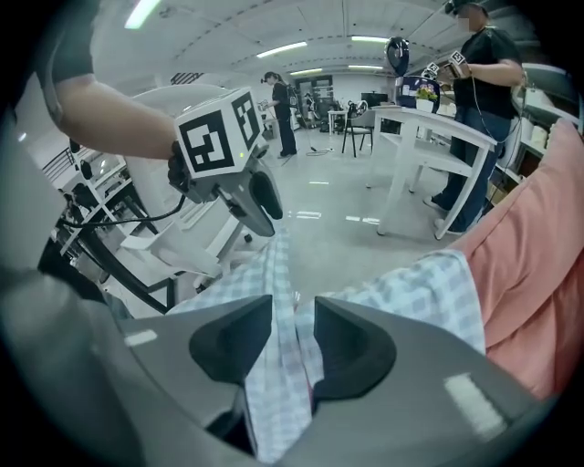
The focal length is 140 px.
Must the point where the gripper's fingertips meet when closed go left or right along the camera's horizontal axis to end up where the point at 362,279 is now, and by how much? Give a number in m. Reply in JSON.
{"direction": "right", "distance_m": 0.386}

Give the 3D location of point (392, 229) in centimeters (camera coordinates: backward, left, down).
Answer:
(-91.7, -74.0, 2.0)

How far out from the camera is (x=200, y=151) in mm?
101

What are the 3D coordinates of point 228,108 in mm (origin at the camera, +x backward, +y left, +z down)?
(-80, 53, -92)

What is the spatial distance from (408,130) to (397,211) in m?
0.79

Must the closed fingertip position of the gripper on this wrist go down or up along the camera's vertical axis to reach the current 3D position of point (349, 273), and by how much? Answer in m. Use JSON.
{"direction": "down", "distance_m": 0.220}

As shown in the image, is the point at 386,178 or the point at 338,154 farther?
the point at 338,154

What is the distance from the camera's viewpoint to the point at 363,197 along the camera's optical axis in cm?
124.8

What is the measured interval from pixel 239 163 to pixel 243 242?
98.5cm

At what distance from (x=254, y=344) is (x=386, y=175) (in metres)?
2.02

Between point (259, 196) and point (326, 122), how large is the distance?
5.00m

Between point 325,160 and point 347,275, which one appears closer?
point 347,275

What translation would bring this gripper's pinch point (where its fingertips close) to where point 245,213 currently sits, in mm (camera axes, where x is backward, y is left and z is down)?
(-70, 62, -70)

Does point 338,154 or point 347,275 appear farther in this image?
point 338,154

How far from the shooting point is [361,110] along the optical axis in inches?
133.95

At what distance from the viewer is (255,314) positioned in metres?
0.08

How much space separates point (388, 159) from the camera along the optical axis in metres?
1.92

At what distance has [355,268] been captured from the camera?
76.1 cm

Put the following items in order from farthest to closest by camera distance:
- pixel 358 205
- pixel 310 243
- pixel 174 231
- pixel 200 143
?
pixel 358 205
pixel 310 243
pixel 174 231
pixel 200 143

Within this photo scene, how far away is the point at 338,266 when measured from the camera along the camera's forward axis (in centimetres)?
78.8

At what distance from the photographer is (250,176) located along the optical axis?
177 mm

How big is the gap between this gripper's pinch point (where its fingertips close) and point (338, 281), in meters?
0.71

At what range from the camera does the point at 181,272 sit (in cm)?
85.6

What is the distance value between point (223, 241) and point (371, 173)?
142.1cm

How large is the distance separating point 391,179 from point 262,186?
6.001ft

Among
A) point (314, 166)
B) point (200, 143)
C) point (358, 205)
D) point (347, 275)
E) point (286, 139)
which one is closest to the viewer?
point (200, 143)

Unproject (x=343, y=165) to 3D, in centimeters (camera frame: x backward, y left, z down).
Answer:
(-185.8, -70.0, -90.7)
